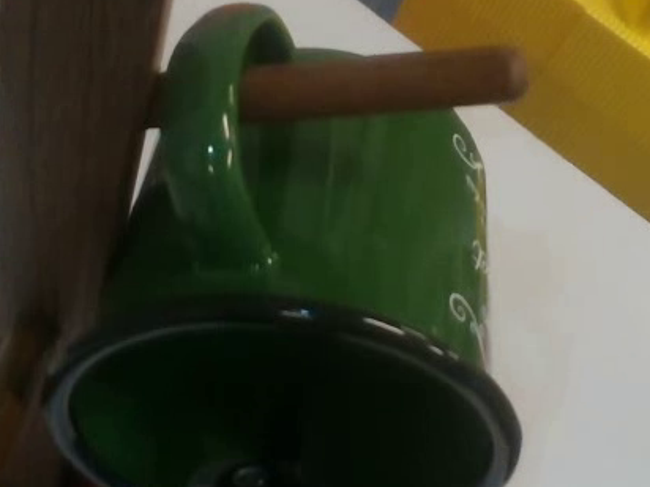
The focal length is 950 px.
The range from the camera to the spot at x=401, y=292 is 16 cm.
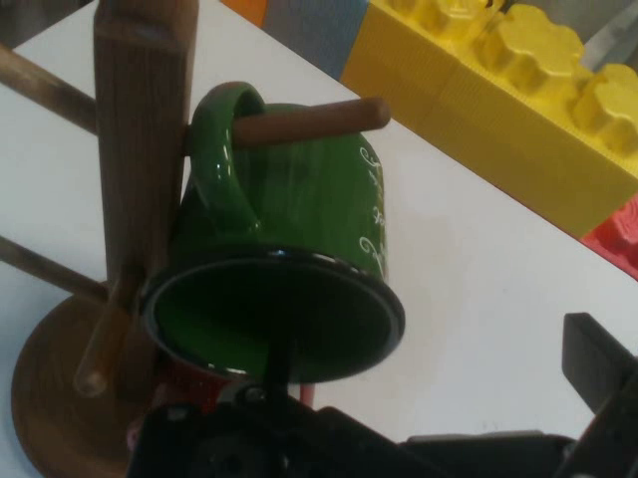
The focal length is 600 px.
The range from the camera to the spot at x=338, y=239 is 19 cm.
